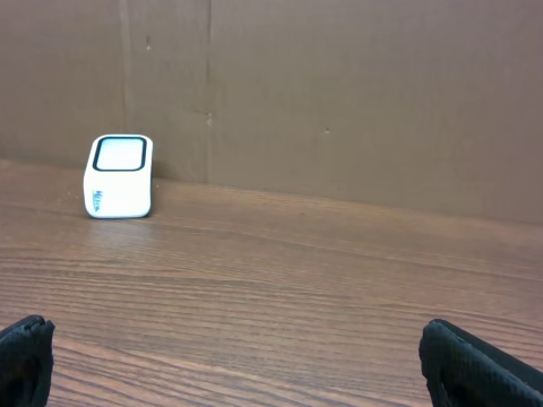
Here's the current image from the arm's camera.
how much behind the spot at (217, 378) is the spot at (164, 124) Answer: about 321 millimeters
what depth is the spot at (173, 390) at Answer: about 280 millimeters
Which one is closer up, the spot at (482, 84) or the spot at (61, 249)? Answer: the spot at (61, 249)
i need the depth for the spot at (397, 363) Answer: about 330 millimeters
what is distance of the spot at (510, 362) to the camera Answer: about 73 millimeters
